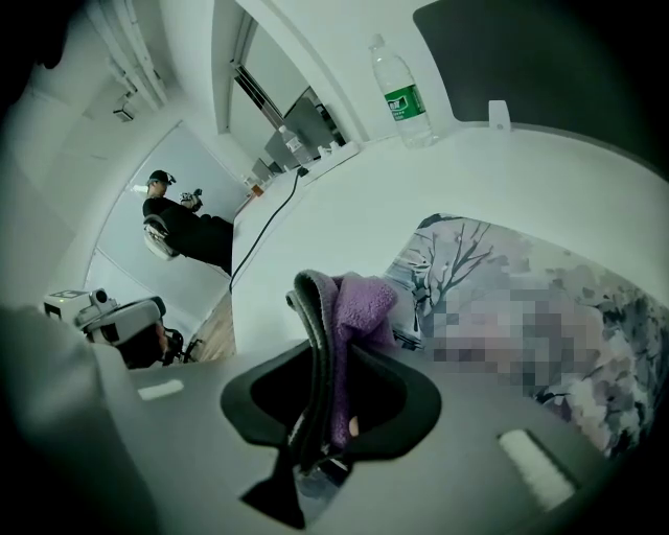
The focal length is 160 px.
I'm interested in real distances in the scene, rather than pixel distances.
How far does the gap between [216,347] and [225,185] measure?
2.379m

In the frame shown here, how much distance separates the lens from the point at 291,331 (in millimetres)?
163

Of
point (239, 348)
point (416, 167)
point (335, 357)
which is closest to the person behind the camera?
point (335, 357)

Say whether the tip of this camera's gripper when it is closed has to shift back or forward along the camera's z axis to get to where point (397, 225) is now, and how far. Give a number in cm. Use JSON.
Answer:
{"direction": "forward", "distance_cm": 6.4}

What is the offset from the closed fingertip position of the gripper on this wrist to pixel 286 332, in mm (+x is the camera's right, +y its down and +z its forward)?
(-47, 27, 59)

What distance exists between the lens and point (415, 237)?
5.79 inches

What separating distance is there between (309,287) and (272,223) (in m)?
0.406

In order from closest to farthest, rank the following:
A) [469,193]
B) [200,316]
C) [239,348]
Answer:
[469,193] < [239,348] < [200,316]

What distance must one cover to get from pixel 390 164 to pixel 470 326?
30.3cm

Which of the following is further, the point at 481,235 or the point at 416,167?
the point at 416,167

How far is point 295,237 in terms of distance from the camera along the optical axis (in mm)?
295

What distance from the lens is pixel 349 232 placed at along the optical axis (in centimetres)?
21.2

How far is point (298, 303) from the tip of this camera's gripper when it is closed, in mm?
30

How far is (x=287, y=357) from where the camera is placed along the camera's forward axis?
0.233ft

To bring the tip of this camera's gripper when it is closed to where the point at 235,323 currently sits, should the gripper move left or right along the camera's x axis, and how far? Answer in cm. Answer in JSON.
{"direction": "left", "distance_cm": 16.5}

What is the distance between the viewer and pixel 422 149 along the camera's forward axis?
0.244m

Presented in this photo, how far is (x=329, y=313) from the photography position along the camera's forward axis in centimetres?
9.7

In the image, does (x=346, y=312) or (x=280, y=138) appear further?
(x=280, y=138)

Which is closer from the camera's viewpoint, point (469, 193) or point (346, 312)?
point (346, 312)

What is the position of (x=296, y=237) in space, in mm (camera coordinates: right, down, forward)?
(-73, -46, 294)

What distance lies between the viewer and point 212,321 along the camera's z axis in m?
2.272

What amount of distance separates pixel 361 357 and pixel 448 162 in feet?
0.913

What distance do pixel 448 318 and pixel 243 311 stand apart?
289 millimetres

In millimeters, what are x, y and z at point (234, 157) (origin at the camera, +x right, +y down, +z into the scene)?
(-1494, -1563, 1875)

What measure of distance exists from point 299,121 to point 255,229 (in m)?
0.489

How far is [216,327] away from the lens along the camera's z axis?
6.715 feet

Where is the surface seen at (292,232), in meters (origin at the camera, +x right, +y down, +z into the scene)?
(-0.089, -0.061, 0.320)
